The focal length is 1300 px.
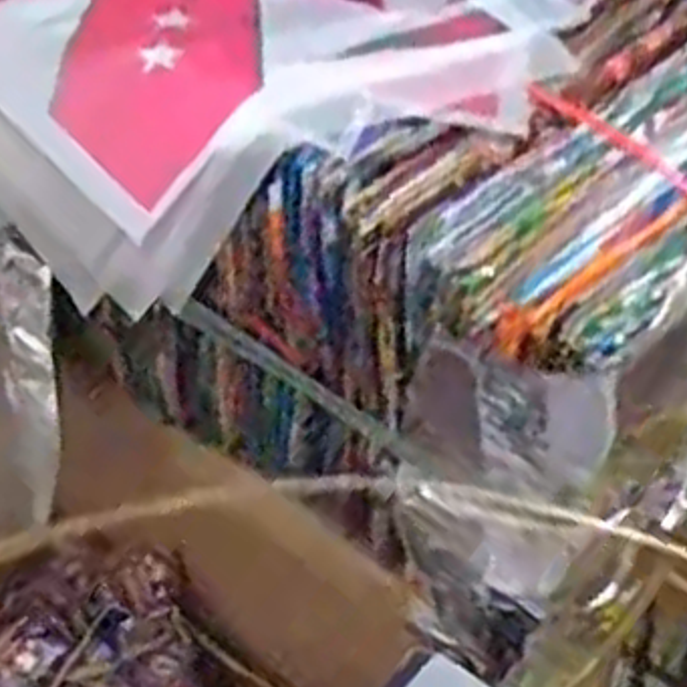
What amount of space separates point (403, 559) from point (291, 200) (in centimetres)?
30.8

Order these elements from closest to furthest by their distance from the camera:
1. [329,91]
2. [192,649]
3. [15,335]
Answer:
[329,91] → [15,335] → [192,649]

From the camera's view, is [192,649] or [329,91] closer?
[329,91]

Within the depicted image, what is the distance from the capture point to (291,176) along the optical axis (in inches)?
32.11

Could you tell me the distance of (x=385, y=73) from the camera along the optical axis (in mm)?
867

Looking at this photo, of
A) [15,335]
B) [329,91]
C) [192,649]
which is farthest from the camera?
[192,649]

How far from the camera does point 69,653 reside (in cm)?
126.8

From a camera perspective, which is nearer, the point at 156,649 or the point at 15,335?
the point at 15,335

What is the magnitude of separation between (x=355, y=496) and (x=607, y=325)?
12.65 inches

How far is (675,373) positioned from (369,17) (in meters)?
0.327

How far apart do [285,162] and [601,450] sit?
263 mm

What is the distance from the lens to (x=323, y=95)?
2.768ft

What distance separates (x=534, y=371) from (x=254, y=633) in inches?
23.24

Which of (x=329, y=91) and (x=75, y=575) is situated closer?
(x=329, y=91)

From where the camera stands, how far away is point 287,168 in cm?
81.2

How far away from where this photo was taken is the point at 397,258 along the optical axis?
78.0 centimetres

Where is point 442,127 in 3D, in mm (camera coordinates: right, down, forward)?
(63, -137, 838)

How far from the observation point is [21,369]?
1.121 metres

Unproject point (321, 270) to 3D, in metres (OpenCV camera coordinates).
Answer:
(-0.014, -0.047, 0.850)

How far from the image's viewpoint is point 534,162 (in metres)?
0.821

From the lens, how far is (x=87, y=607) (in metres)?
1.287

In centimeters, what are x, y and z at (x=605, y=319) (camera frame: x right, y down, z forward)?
(15.1, -1.4, 74.8)

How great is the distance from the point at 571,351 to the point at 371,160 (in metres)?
0.179
